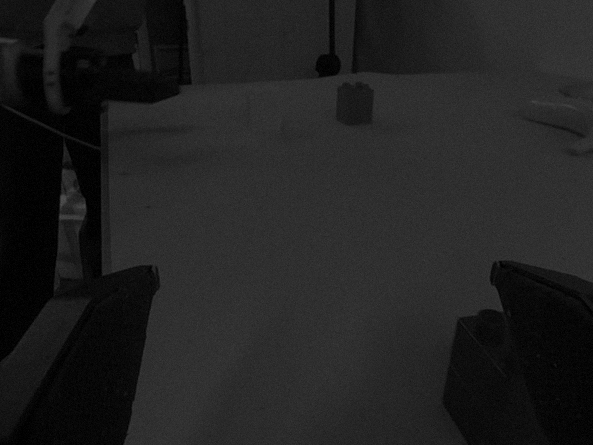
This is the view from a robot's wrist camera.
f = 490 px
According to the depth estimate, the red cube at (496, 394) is 0.141 meters from the camera.
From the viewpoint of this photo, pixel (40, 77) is 0.433 meters away.
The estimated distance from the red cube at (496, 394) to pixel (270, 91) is 0.414 meters.
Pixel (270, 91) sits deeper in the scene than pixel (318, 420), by 0.335 meters.
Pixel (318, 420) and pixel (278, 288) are 0.086 meters apart.
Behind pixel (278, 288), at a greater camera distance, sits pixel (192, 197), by 0.109 meters.
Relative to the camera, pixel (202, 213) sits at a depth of 0.328 meters.
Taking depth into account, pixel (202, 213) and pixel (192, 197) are 0.030 meters apart.
